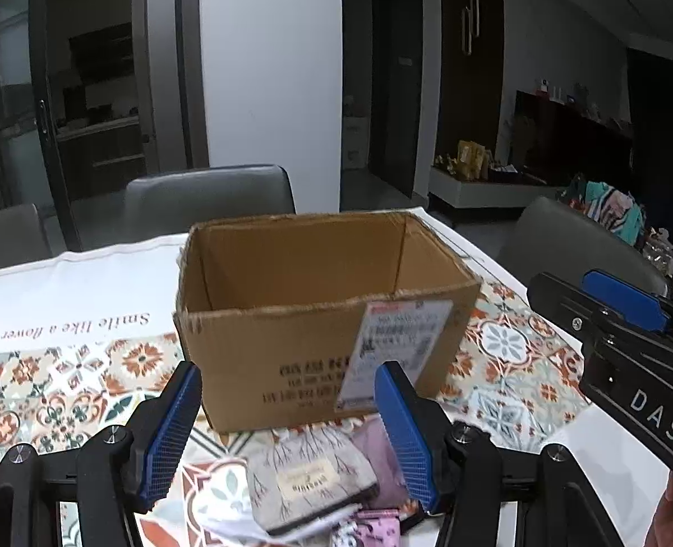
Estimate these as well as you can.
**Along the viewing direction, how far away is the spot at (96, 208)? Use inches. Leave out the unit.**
101.1

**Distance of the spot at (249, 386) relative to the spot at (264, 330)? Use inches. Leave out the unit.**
2.4

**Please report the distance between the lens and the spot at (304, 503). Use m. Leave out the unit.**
0.214

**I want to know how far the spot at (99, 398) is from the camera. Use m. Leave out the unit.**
0.295

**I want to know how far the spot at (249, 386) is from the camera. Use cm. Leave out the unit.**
25.2

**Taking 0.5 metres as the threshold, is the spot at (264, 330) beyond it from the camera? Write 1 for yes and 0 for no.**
0

